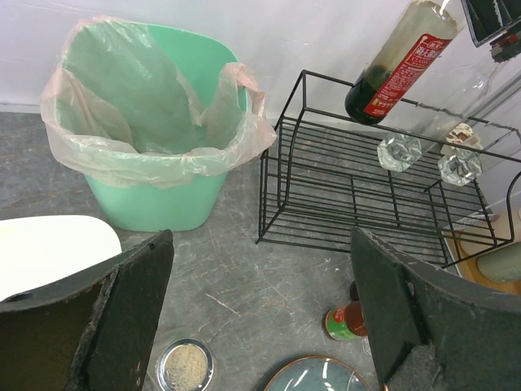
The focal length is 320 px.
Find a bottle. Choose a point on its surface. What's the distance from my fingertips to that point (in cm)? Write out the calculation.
Where the fingertips would meet: at (260, 238), depth ≈ 14.9 cm
Bottle: at (429, 24), depth ≈ 32.7 cm
Forward = object depth − fingertip depth = 32.7 − 14.9 = 17.8 cm
Right of the fingertips ≈ 17.2 cm
Down from the fingertips ≈ -19.8 cm
Total distance = √(forward² + right² + down²) = √(17.8² + 17.2² + (-19.8)²) = 31.7 cm
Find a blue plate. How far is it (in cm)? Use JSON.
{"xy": [313, 372], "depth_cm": 50.7}
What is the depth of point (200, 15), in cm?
52.8
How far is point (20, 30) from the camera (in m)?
0.498
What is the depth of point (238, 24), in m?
0.551
